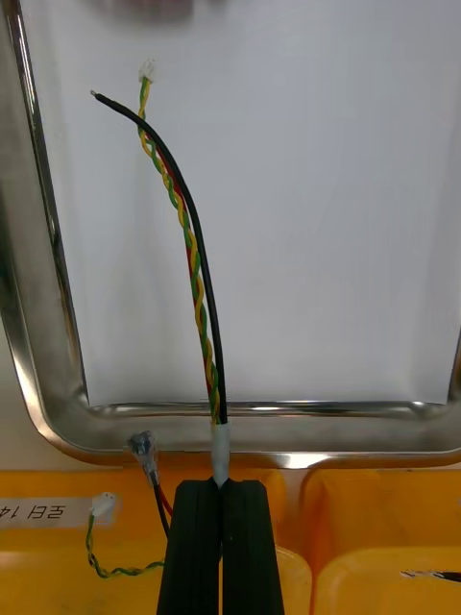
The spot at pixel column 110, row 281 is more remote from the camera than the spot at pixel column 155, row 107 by 3.1 centimetres.
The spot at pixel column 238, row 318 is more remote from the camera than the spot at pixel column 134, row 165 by 2.8 centimetres.
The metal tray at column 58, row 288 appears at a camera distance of 19.6 centimetres.
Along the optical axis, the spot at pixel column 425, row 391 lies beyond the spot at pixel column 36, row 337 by 3.4 centimetres.
